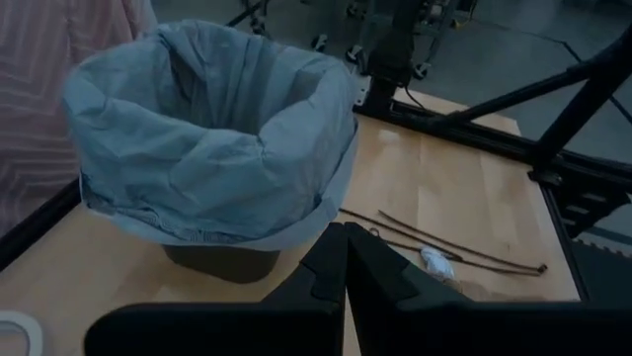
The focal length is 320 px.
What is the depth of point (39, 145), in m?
0.992
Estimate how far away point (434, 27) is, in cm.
293.3
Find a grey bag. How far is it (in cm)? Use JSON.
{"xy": [264, 153], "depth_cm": 20.2}
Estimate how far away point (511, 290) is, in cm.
45.1
